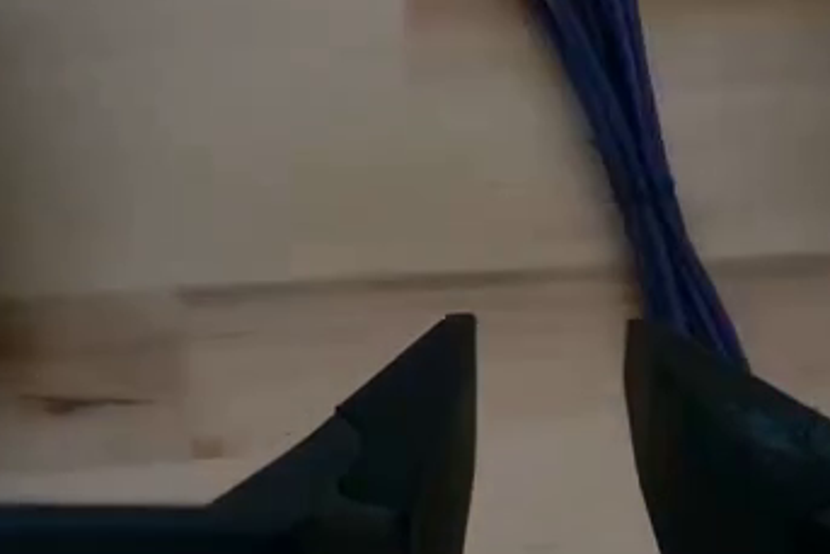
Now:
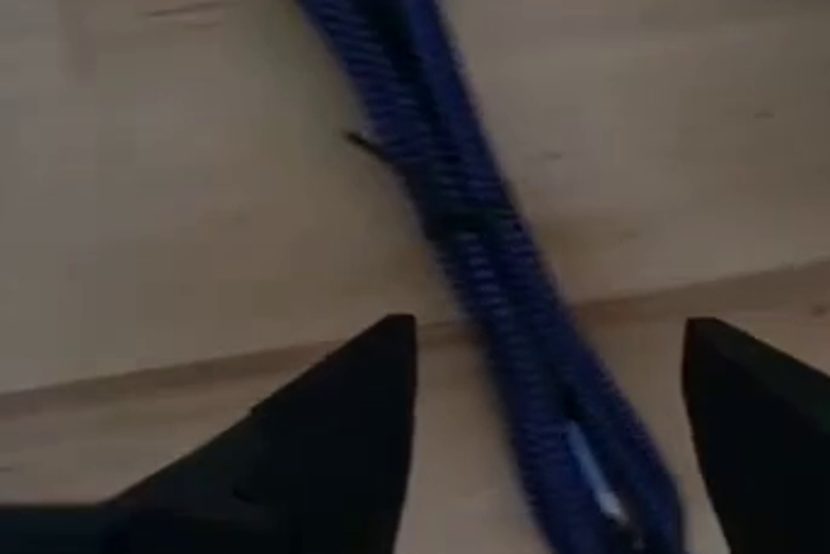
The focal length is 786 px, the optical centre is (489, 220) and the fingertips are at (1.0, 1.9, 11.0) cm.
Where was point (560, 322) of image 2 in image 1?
[696, 270]
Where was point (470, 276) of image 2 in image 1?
[648, 234]
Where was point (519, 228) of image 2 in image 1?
[677, 208]
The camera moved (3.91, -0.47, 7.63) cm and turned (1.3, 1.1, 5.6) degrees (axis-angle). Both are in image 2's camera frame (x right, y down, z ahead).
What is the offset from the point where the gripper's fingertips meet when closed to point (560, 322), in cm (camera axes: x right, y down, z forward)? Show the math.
In image 1: (696, 270)
Lens distortion: small
Without the rotation = (696, 270) rotated by (-1.3, -1.1, -5.6) degrees = (685, 268)
Parallax in x = 685 - 560 = 125 px
Pixels from centre = 685 - 489 = 196 px
Depth = (focal length * move right - pixels from centre * move ahead) / parallax = (786 * 3.91 - 196 * 7.63) / 125 = (3073.26 - 1495.48) / 125 = 1577.78 / 125 = 12.6 cm
Right of the camera = (x - centre x) * depth / focal length = (560 - 489) * 12.6 / 786 = 1.1 cm
Down from the camera = (y - centre y) * depth / focal length = (322 - 220) * 12.6 / 786 = 1.6 cm
From the fingertips = (right, down, depth) - fingertips = (1.1, 1.6, 12.6) - (1.0, 1.9, 11.0) = (0.1, -0.3, 1.6) cm
Between the fingers? no
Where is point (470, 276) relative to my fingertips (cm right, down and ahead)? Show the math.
In image 1: (648, 234)
Lens distortion: small
Without the rotation = (648, 234) rotated by (-1.3, -1.1, -5.6) degrees = (634, 237)
Parallax in x = 634 - 470 = 164 px
Pixels from centre = 634 - 489 = 145 px
Depth = (focal length * move right - pixels from centre * move ahead) / parallax = (786 * 3.91 - 145 * 7.63) / 164 = (3073.26 - 1106.35) / 164 = 1966.91 / 164 = 12.0 cm
Right of the camera = (x - centre x) * depth / focal length = (470 - 489) * 12.0 / 786 = -0.3 cm
Down from the camera = (y - centre y) * depth / focal length = (276 - 220) * 12.0 / 786 = 0.9 cm
From the fingertips = (right, down, depth) - fingertips = (-0.3, 0.9, 12.0) - (1.0, 1.9, 11.0) = (-1.3, -1.0, 1.0) cm
Between the fingers? maybe
